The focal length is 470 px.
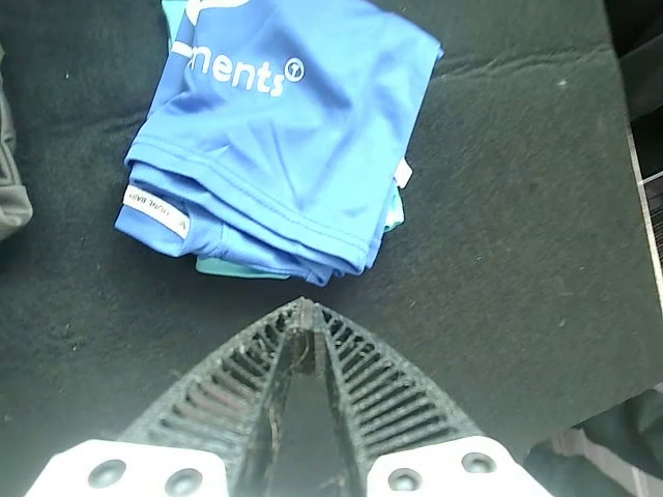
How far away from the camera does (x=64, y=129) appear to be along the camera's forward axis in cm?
28.8

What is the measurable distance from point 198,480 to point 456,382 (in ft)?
1.056

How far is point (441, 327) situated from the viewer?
365 millimetres

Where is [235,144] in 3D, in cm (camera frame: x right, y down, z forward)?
(-5.3, -5.7, 27.3)

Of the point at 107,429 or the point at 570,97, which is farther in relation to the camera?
the point at 570,97

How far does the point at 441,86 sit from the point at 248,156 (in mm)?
188

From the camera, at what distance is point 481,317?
14.81 inches

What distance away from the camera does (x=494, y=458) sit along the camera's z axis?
0.077 meters

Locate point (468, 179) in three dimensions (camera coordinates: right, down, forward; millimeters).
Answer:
(114, -51, 380)

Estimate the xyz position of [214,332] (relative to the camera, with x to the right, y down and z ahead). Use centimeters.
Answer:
(-7.3, 5.9, 30.6)

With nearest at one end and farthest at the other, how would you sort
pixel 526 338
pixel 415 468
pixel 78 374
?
pixel 415 468 → pixel 78 374 → pixel 526 338

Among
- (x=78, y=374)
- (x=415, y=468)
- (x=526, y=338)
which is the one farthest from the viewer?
(x=526, y=338)

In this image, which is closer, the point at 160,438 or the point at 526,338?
the point at 160,438

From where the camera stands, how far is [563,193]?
0.409m

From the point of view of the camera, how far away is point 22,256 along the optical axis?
0.276 metres

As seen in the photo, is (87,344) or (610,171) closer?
(87,344)

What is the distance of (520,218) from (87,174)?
326 mm

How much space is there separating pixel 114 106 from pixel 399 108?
182 mm

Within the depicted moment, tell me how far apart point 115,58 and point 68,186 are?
88 mm

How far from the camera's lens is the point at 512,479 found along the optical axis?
0.074 m

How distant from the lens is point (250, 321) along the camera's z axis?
314 millimetres

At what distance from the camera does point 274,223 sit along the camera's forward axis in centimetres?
27.8

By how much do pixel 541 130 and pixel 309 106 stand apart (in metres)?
0.224
